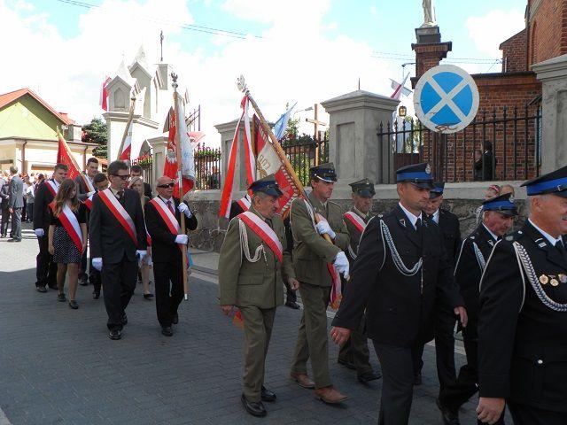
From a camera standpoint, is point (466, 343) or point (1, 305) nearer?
point (466, 343)

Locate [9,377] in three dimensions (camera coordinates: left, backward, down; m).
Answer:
(2.44, -5.05, 1.47)

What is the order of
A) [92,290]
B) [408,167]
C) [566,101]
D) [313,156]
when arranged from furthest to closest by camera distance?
[313,156] > [92,290] > [566,101] > [408,167]

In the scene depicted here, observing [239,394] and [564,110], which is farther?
[564,110]

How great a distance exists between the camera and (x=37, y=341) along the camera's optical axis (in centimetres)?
624

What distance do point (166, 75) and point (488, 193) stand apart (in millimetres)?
33178

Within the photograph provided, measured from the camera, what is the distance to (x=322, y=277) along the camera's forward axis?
484 centimetres

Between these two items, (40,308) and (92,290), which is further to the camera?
(92,290)

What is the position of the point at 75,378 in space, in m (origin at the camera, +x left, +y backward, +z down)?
(1.85, -5.04, 1.48)

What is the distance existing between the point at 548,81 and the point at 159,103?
98.3 feet

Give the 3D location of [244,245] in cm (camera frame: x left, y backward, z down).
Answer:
(30, -448, 26)

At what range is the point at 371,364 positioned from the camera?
5527 millimetres

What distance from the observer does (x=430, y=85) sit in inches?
259

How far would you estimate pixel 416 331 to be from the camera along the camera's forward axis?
11.3 feet

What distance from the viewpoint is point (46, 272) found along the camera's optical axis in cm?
923

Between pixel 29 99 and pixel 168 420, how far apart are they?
53601mm

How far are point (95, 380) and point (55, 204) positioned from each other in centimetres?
378

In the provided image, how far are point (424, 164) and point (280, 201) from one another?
3.40 meters

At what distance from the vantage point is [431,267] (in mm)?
3568

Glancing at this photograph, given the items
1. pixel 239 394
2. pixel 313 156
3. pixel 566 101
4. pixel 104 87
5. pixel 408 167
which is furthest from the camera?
pixel 104 87

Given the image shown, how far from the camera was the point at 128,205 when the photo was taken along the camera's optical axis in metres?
6.83

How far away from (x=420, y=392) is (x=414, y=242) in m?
1.88

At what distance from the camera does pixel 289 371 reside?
5320 millimetres
